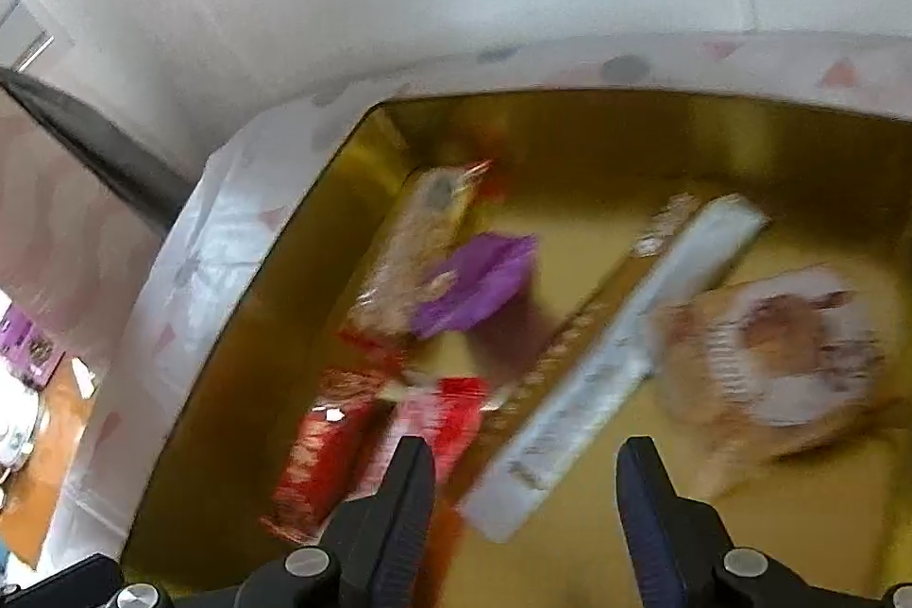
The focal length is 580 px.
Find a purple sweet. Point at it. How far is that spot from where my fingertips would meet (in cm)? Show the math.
Where the fingertips would meet: at (531, 447), depth ≈ 12.9 cm
Purple sweet: at (476, 280), depth ≈ 23.8 cm
Ahead = object depth − fingertip depth = 23.8 − 12.9 = 10.9 cm
Right of the fingertips ≈ -2.2 cm
Down from the fingertips ≈ -3.9 cm
Total distance = √(ahead² + right² + down²) = √(10.9² + (-2.2)² + (-3.9)²) = 11.8 cm
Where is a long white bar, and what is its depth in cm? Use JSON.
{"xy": [614, 354], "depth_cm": 21.6}
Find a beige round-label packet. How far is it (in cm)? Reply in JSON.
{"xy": [774, 375], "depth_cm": 18.3}
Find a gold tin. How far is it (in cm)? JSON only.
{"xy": [907, 487], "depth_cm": 15.2}
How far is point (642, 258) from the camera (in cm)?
22.9
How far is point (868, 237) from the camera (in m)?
0.206
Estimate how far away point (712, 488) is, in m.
0.180
